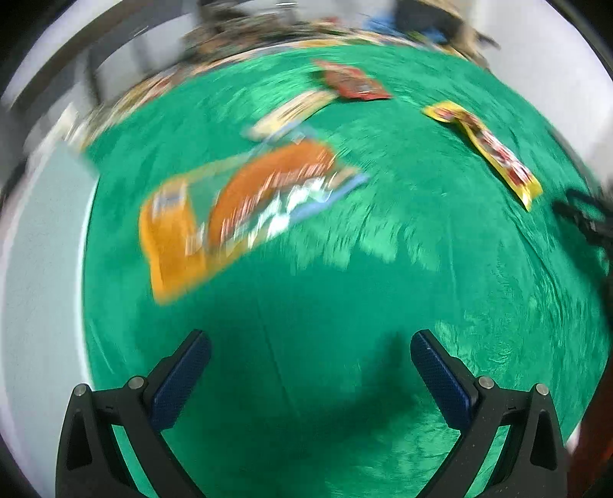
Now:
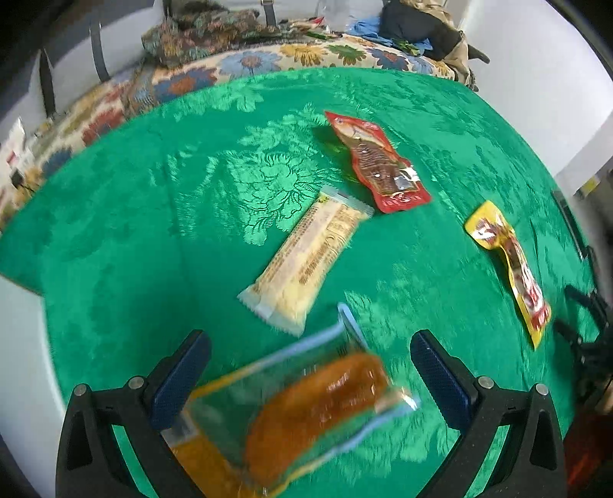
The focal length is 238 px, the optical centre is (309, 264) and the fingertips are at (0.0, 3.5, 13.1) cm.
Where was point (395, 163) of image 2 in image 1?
[360, 80]
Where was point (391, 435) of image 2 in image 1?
[347, 218]
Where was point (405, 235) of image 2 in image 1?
[366, 110]
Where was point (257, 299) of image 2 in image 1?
[250, 130]
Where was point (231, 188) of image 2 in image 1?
[248, 100]
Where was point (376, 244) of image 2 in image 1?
[340, 111]
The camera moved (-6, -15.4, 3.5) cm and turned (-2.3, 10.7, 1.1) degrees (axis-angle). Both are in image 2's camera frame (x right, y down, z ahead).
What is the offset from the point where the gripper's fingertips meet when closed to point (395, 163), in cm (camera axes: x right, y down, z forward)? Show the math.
Match in image 1: (360, 80)
Lens distortion: too large to triangulate
Estimated depth ~ 19.8 cm
Right of the camera ~ 8.0 cm
Down from the camera ~ -9.4 cm
From the fingertips = (right, down, depth) - fingertips = (8.0, -9.4, 19.8) - (0.0, 3.5, 13.1) = (8.0, -12.9, 6.7) cm
Would the fingertips close on that exact spot? no
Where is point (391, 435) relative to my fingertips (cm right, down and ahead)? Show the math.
Match in image 1: (347, 218)
Lens distortion: too large to triangulate
Estimated depth ~ 12.3 cm
Right of the camera ~ 5.5 cm
Down from the camera ~ 11.7 cm
From the fingertips = (right, down, depth) - fingertips = (5.5, 11.7, 12.3) - (0.0, 3.5, 13.1) = (5.5, 8.2, -0.8) cm
Would the fingertips close on that exact spot? no
